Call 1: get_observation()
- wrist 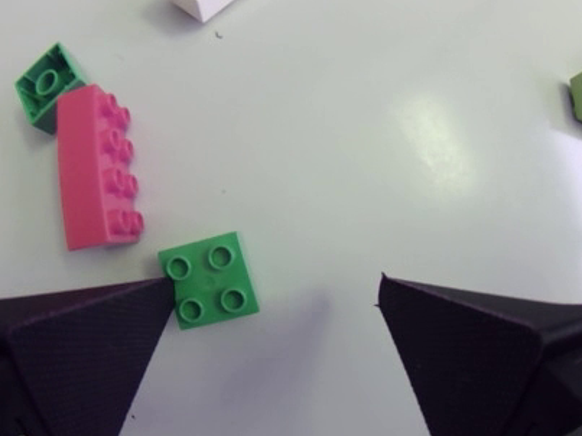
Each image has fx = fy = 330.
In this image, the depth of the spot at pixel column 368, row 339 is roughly 138 millimetres.
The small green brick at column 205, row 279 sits 114 millimetres from the camera.
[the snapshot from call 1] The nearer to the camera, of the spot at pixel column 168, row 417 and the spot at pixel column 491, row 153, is the spot at pixel column 168, row 417.
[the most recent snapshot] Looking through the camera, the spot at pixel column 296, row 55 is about 142 millimetres away.
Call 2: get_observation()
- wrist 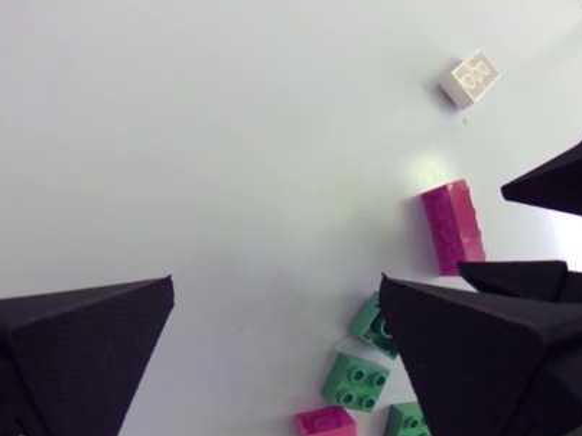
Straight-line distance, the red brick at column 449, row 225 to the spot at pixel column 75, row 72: 289 millimetres.
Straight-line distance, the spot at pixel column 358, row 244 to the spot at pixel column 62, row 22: 297 millimetres.
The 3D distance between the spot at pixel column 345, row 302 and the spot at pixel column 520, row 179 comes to 145 millimetres.
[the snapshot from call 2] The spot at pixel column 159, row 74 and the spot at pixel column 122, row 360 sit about 193 millimetres from each other.
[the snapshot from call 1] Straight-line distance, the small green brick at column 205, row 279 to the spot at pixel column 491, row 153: 152 millimetres.
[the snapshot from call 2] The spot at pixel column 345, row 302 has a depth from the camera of 204 millimetres.
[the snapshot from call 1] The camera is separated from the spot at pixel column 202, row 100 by 137 millimetres.
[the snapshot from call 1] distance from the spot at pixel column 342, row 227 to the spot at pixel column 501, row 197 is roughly 91 millimetres
